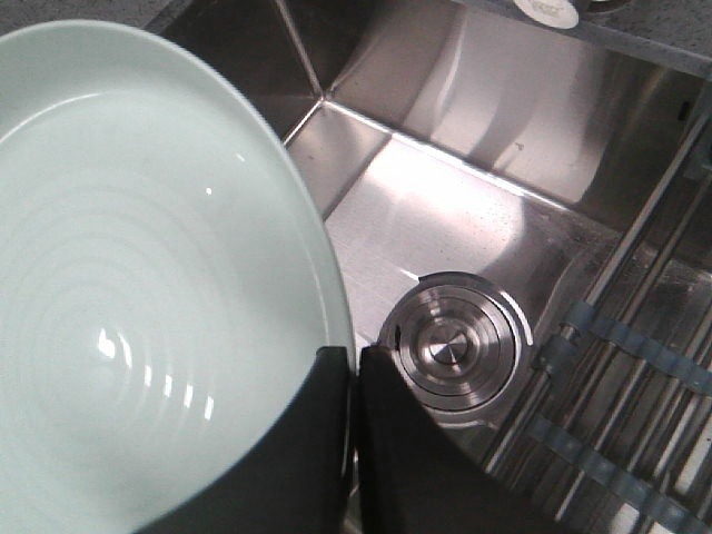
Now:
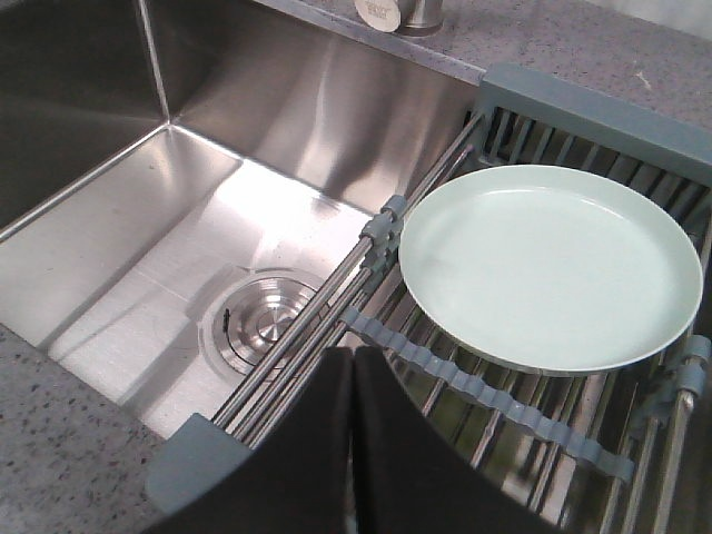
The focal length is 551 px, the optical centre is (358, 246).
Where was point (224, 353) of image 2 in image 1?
hidden
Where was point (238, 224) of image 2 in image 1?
[402, 218]
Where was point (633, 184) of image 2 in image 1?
out of view
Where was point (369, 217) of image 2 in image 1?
[550, 198]
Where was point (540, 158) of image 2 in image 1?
out of view
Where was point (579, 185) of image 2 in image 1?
out of view
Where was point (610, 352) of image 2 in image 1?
out of view
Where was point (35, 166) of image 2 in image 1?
hidden
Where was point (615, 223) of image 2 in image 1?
out of view
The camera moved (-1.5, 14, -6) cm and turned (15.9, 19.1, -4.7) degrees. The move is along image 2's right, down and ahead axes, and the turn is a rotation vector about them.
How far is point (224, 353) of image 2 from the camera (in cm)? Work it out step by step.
Same point in image 1: hidden, so can't triangulate
Depth by eye ≈ 46.7 cm
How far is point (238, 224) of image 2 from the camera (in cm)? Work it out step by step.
Same point in image 1: (402, 218)
Lens distortion: small
Corrected for the turn = (402, 218) rotated by (-15.9, -19.1, 4.7) degrees = (208, 372)
Parallax in y = 372 − 224 = 148 px
Pixels from centre = 372 − 246 = 126 px
Depth = (focal length × move down − pixels from centre × move ahead) / parallax = (551 × 14 − 126 × (-6)) / 148 = (7714 − (-756)) / 148 = 8470 / 148 = 57.2 cm
